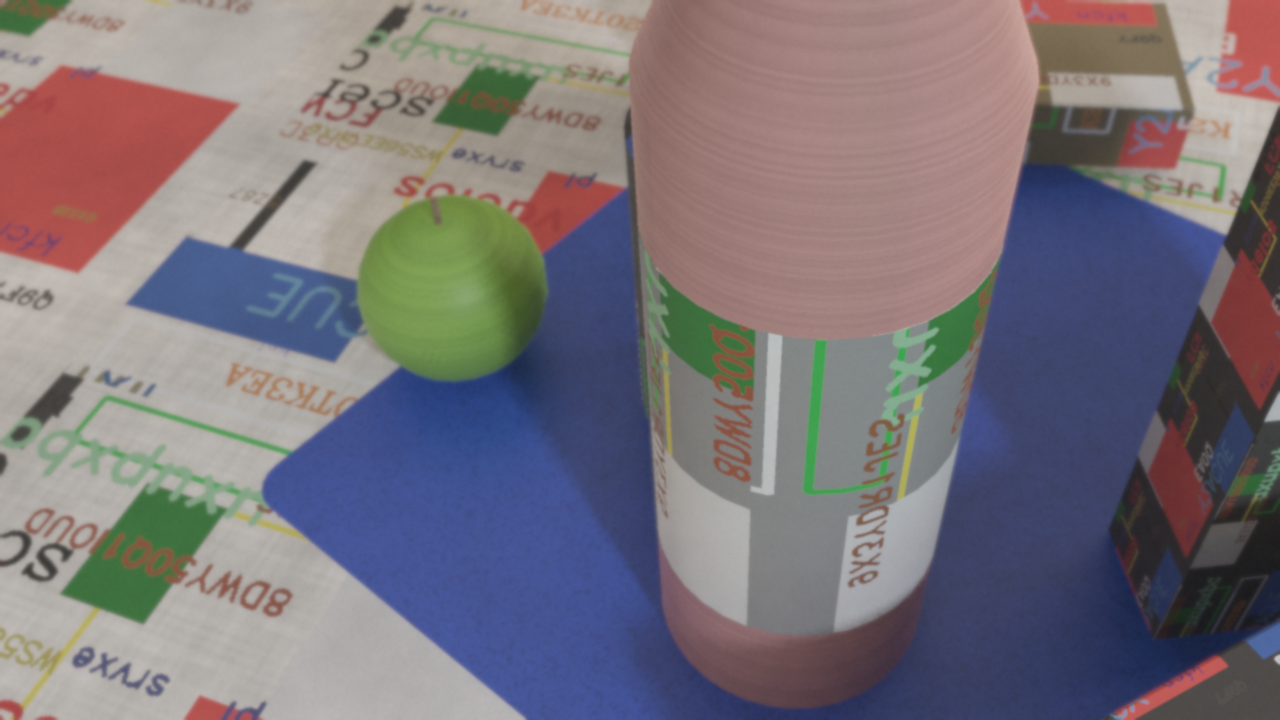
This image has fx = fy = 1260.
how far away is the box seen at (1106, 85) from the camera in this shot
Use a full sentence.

Seen from the camera, the box seen at (1106, 85) lies at a depth of 0.482 meters.

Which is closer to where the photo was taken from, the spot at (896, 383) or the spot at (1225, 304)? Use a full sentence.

Weighing the spot at (896, 383) against the spot at (1225, 304) for camera distance, the nearer is the spot at (896, 383).

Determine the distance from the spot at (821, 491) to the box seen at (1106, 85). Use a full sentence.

Measured point to point, the spot at (821, 491) and the box seen at (1106, 85) are 0.284 meters apart.

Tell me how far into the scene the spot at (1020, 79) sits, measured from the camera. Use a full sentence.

The distance between the lens and the spot at (1020, 79) is 0.219 meters.

